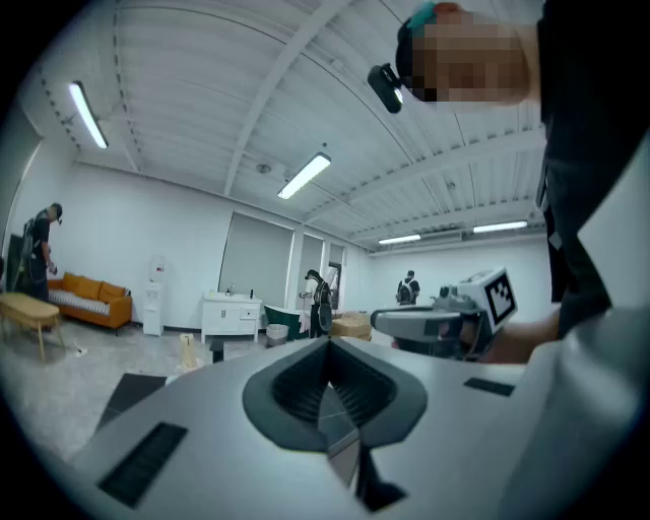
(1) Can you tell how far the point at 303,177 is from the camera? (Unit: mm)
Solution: That's 1870 millimetres.
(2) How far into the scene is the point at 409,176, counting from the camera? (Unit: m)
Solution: It's 1.765 metres away.
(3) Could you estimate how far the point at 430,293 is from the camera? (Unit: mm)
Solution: 3967 millimetres.
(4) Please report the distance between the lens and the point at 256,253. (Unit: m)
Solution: Its depth is about 3.265 metres.
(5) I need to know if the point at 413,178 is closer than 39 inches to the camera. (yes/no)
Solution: No.
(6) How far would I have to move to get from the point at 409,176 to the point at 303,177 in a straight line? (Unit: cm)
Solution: Approximately 144.3 centimetres.
